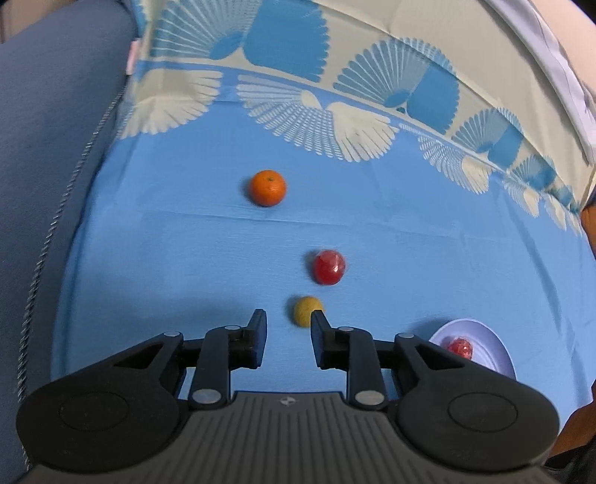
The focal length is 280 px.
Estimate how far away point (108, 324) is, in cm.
18.1
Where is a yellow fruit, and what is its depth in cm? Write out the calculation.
Position in the image: (305, 303)
Opposite edges: (295, 322), (317, 299)
Span in pixels = √((317 − 295)² + (322 − 299)²) = 32 px
Actual span ≈ 2.7 cm
Depth = focal length × actual span ÷ span in pixels = 280 × 2.7 ÷ 32 = 23.6 cm
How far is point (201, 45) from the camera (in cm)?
30.1
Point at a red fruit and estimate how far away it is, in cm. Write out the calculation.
Position in the image: (330, 263)
Opposite edges: (329, 250), (329, 285)
Span in pixels = 285 − 250 = 35 px
Actual span ≈ 3.3 cm
Depth = focal length × actual span ÷ span in pixels = 280 × 3.3 ÷ 35 = 26.4 cm
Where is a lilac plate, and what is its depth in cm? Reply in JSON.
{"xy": [489, 352], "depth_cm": 26.6}
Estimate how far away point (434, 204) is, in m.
0.382
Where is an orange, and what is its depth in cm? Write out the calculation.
Position in the image: (268, 185)
Opposite edges: (249, 188), (286, 188)
Span in pixels = 286 − 249 = 37 px
Actual span ≈ 3.7 cm
Depth = focal length × actual span ÷ span in pixels = 280 × 3.7 ÷ 37 = 28.0 cm
